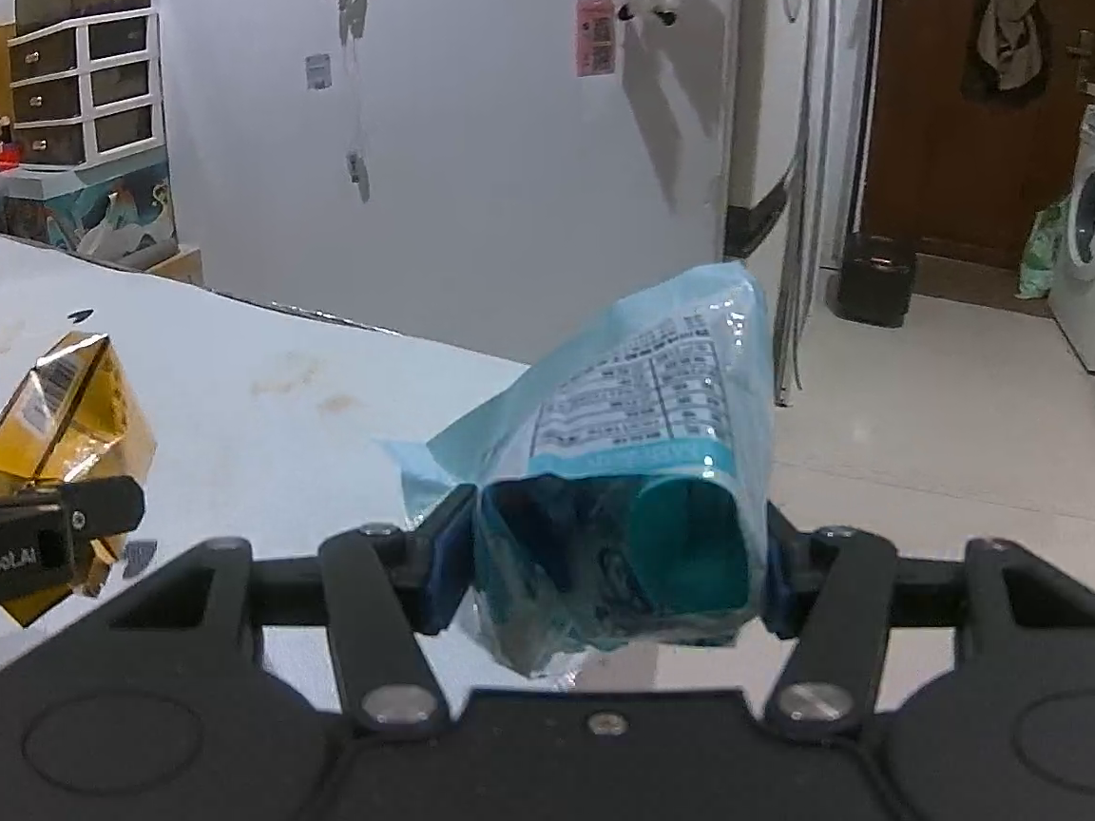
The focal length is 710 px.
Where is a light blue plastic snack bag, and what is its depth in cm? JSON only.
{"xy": [622, 470], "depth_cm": 10.3}
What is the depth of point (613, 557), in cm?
10.5
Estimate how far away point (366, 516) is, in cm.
31.9
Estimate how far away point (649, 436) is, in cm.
10.9
